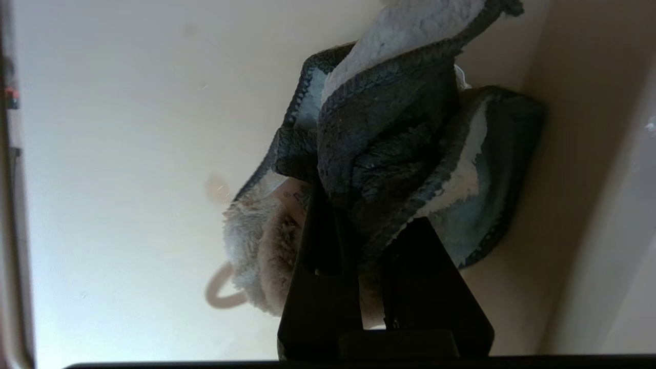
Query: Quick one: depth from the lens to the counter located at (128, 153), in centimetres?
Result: 17.2
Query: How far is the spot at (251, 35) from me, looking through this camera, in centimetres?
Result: 15.5
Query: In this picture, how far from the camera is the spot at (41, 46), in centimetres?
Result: 16.7
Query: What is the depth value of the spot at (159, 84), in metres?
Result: 0.164
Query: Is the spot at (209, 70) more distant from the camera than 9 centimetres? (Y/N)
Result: Y
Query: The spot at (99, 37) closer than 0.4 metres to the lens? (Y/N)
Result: Y
